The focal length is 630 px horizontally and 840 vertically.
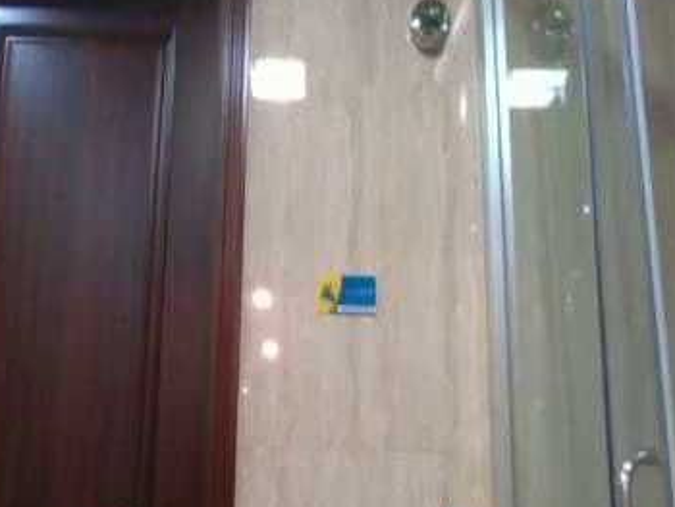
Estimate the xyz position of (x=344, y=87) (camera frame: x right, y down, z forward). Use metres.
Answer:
(0.008, -0.263, 1.376)

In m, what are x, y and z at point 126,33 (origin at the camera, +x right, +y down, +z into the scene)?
(-0.506, -0.392, 1.474)

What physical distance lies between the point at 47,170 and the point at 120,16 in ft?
1.090

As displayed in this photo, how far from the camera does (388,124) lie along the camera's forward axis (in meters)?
1.366

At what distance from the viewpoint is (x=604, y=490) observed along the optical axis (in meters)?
0.862

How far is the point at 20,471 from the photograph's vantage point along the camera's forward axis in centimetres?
121.7

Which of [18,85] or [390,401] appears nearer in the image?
[390,401]

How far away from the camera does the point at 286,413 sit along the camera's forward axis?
1.204m

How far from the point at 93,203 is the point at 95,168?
2.52 inches

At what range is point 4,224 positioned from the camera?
1.342 meters

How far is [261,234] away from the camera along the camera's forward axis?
1287 mm

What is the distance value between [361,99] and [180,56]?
0.440m

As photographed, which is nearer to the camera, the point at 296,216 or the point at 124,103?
the point at 296,216

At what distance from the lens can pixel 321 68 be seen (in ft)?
4.537

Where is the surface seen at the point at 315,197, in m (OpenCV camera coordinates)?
(-0.051, -0.085, 1.315)

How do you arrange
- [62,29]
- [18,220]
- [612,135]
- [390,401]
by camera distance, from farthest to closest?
[62,29] > [18,220] > [390,401] > [612,135]

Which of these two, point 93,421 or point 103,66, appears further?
point 103,66

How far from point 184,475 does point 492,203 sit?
0.752 m

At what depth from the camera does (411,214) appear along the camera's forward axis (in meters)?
1.323

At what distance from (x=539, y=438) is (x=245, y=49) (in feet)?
2.696

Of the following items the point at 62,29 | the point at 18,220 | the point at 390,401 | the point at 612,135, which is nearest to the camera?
the point at 612,135

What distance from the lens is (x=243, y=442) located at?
1182 mm

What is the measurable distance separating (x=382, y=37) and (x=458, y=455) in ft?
2.239
